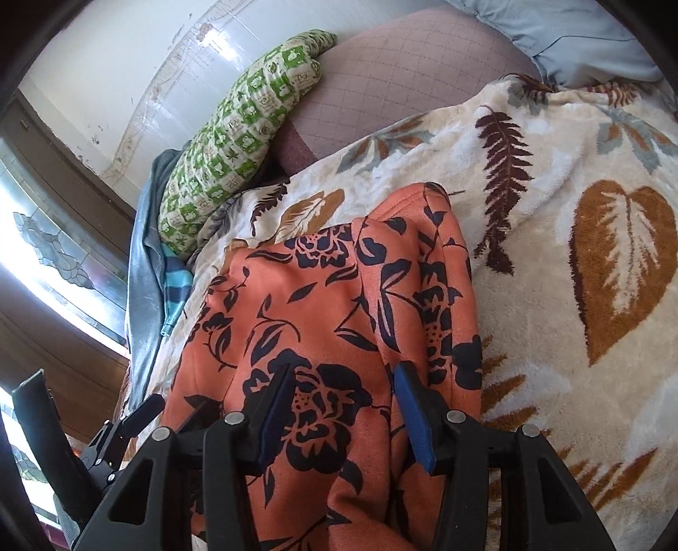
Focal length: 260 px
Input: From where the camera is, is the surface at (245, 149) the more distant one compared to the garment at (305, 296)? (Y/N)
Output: Y
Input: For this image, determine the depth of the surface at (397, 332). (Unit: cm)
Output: 11.7 cm
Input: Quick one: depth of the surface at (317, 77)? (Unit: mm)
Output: 316 mm
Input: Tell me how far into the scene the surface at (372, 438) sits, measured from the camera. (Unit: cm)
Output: 9.3 cm
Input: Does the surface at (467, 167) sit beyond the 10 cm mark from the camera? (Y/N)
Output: Y
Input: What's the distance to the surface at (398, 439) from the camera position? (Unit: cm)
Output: 9.2 cm
